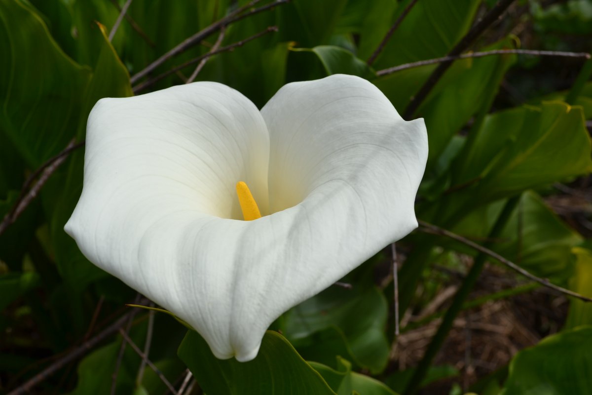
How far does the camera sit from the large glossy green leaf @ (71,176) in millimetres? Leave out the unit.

355

